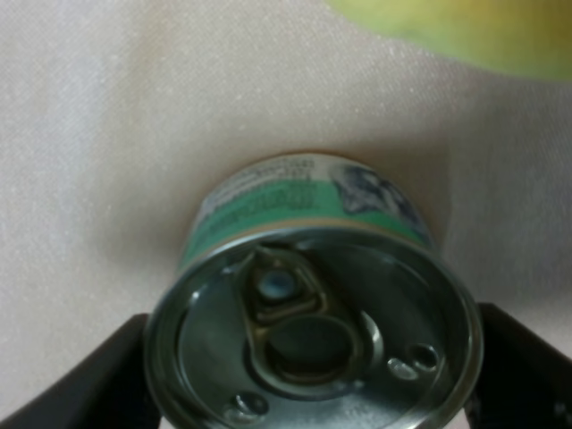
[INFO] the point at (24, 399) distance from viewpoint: 14.4 cm
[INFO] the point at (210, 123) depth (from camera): 11.2 cm
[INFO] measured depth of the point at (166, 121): 11.2 cm
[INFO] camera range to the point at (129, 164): 11.6 cm
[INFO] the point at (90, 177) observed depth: 11.8 cm
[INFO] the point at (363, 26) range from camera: 10.3 cm
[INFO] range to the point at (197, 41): 10.6 cm
